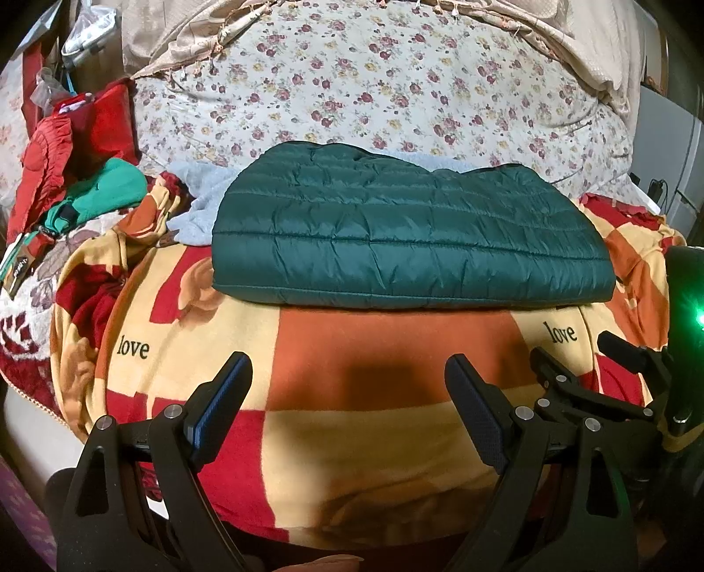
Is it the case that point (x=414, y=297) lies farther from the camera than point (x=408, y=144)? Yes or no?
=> no
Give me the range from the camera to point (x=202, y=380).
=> Roughly 205 millimeters from the viewpoint.
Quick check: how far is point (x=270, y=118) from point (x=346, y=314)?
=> Somewhere around 491 millimeters.
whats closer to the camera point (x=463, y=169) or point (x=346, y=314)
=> Point (x=346, y=314).
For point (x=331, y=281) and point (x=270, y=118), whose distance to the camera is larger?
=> point (x=270, y=118)
